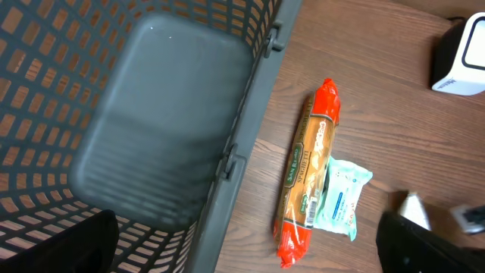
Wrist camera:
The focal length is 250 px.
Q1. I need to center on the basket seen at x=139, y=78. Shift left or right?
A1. Left

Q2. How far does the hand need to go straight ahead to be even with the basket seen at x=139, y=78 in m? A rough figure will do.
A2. 0.37 metres

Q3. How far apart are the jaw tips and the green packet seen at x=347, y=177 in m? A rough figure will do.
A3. 0.38 metres

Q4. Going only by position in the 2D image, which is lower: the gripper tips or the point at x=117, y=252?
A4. The point at x=117, y=252

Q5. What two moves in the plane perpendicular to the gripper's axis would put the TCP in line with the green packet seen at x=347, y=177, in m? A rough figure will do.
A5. Right by 0.18 metres; down by 0.18 metres

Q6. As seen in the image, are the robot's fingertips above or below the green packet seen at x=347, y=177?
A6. Below

